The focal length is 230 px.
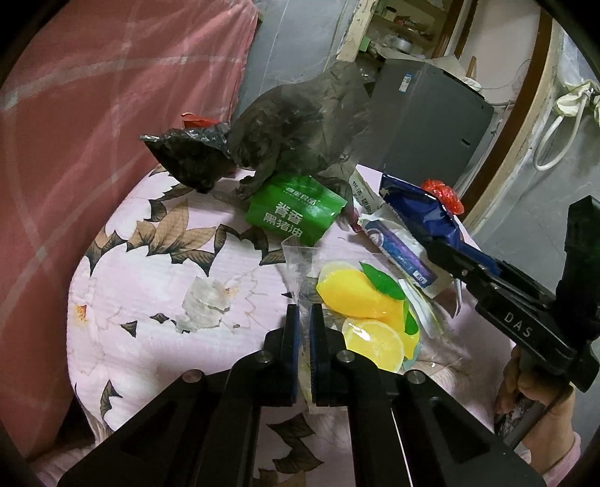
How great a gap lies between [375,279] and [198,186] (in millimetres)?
160

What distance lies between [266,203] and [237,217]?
4.5 centimetres

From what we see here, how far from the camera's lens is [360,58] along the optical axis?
115.0 centimetres

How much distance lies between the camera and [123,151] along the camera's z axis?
142 mm

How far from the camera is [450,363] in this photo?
13.1 centimetres

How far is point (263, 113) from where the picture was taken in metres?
0.092

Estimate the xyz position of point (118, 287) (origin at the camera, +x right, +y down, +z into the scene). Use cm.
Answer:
(-10.9, 2.1, 10.4)

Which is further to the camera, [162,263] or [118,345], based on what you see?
[162,263]

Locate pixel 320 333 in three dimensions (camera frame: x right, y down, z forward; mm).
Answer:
(8, 35, 94)

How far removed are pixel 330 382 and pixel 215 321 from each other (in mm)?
72

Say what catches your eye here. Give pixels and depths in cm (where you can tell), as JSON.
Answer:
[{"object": "crumpled tissue", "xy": [204, 303], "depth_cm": 11.9}, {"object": "crumpled dark plastic bag", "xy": [291, 127]}, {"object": "lemon-printed wrapper", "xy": [360, 300], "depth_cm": 13.7}, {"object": "green packet", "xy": [296, 215], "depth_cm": 14.4}, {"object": "white-purple tube box", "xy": [397, 247], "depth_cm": 17.7}]

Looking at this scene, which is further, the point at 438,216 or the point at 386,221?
the point at 386,221

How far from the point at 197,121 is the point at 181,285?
6.81 inches

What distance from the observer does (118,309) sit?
0.096 m

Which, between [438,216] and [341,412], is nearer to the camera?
[341,412]

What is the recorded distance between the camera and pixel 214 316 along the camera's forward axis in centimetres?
11.6

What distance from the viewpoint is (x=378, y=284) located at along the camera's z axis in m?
0.147

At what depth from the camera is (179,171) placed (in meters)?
0.152
